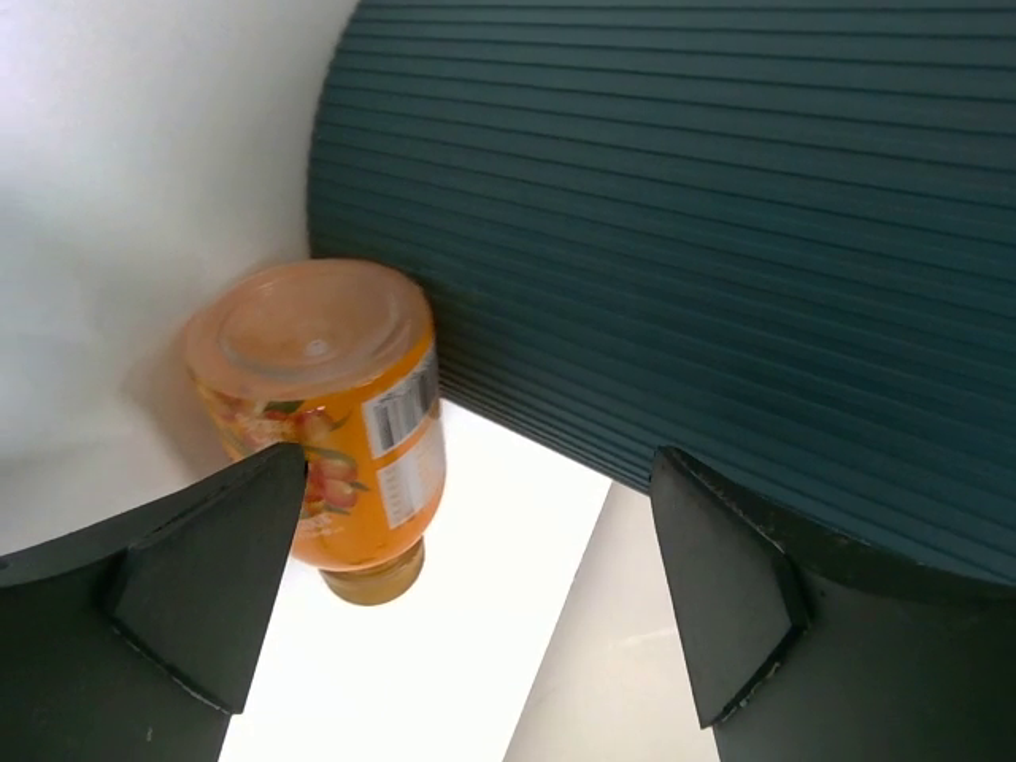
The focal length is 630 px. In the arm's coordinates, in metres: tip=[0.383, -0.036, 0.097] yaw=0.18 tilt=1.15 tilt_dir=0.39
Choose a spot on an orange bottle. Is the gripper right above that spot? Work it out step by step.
Orange bottle: at (311, 356)
Where the gripper would land: (405, 434)
Offset right in the picture ≈ -0.006 m
Offset up in the picture ≈ 0.023 m
Picture right, in the arm's axes = (cos(yaw), sin(yaw)) = (cos(0.18), sin(0.18)) = (0.984, 0.179)
Picture up, in the arm's axes = (-sin(yaw), cos(yaw)) = (-0.179, 0.984)
Move = offset right * picture right + offset up * picture up = -0.006 * (0.984, 0.179) + 0.023 * (-0.179, 0.984) = (-0.010, 0.022) m
New position = tip + move = (0.383, -0.036) + (-0.010, 0.022) = (0.373, -0.014) m
Distance to move = sqrt((-0.010)^2 + 0.022^2) = 0.024 m
Lined up (within 0.02 m)? 0.024 >= 0.02, so no
